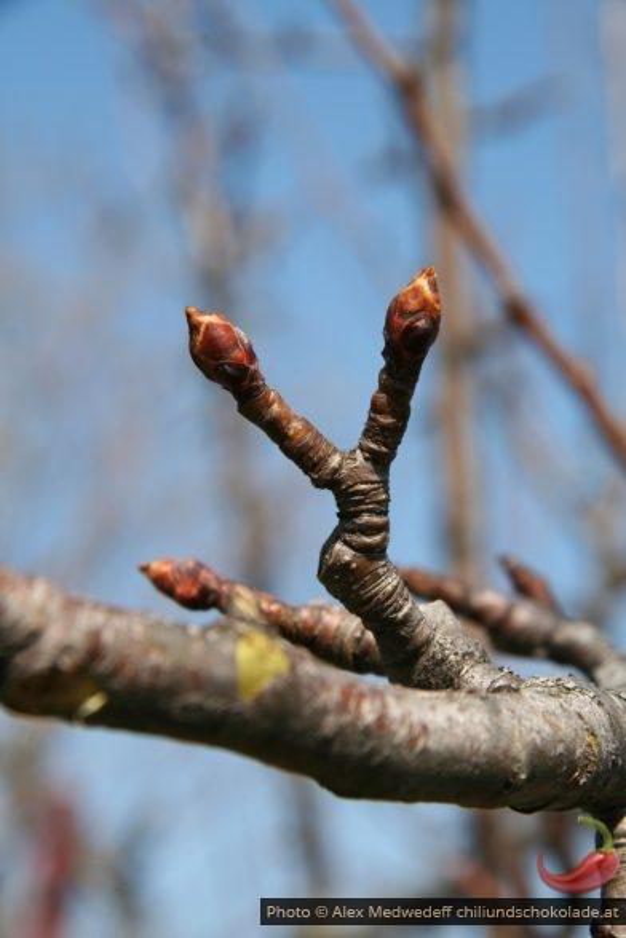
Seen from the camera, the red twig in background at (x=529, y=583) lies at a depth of 0.28 metres.
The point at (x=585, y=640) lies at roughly 0.27 metres from the camera.
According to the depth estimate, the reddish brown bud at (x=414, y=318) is 0.18 metres from the camera.
